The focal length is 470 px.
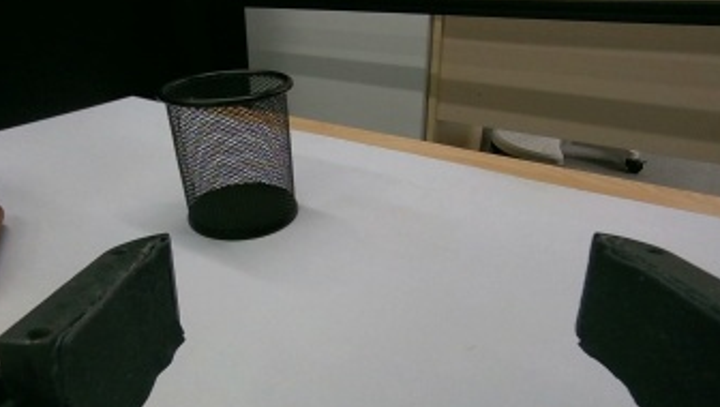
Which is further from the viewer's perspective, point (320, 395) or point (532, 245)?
point (532, 245)

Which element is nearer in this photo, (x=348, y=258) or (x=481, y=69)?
(x=348, y=258)

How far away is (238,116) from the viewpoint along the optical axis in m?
0.286

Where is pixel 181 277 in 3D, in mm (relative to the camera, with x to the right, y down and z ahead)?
(-110, 46, 280)

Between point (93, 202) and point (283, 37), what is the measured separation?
1476mm

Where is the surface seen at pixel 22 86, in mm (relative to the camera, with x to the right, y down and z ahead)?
(-735, -254, 985)

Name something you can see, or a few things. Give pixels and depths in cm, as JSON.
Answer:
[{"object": "cup", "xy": [230, 155], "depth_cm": 29.6}]

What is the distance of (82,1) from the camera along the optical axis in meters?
1.083

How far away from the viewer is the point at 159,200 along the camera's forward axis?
14.73 inches

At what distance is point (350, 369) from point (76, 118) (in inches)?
21.60

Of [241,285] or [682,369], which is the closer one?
[682,369]

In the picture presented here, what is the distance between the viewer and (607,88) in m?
1.299

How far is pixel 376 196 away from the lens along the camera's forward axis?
384 mm

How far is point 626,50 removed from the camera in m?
1.236

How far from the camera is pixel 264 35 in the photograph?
1752 millimetres

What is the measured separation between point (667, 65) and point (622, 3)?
0.378 m

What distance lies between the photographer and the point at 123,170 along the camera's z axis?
43.2 centimetres

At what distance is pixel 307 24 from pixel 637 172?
1.433 metres
